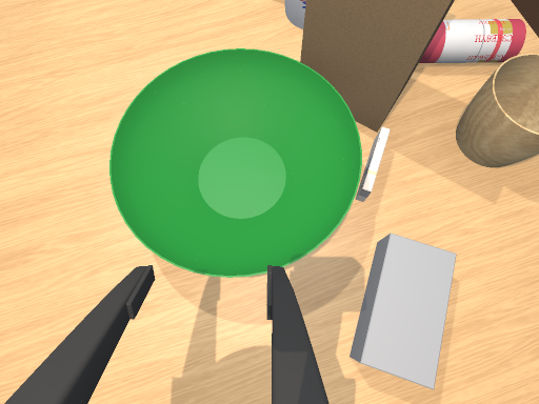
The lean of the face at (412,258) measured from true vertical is 90°.
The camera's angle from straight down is 18°.
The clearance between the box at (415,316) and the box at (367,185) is 4.5 centimeters.
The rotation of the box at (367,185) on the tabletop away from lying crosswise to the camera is 69°.
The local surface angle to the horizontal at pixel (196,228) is 39°.
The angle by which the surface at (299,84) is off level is 50°.
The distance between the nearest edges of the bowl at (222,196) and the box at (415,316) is 5.1 centimeters.
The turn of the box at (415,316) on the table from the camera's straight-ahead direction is 22°.
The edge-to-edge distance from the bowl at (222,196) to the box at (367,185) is 2.9 centimeters.
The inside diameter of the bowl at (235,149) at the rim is 22.7 centimeters.
